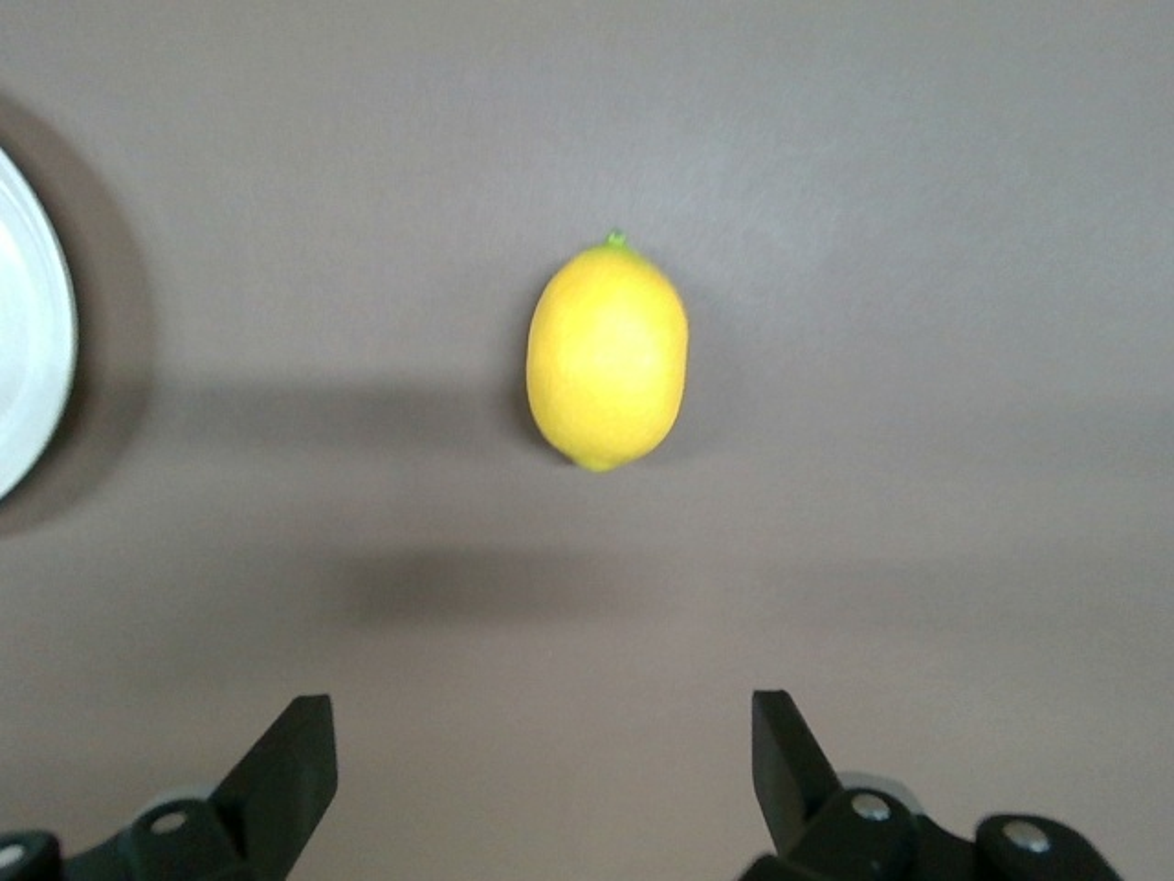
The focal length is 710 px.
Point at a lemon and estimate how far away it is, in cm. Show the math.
Pixel: (609, 325)
Edge pixels: (607, 241), (607, 470)
Apparent span = 470 - 241 = 229 px
Physical span ~ 8.8 cm
Depth = focal length * physical span / apparent span = 710 * 8.8 / 229 = 27.3 cm
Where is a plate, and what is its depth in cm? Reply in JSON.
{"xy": [39, 316], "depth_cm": 28.2}
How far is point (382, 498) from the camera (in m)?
0.316
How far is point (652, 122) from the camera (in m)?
0.293
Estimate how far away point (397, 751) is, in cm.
34.0
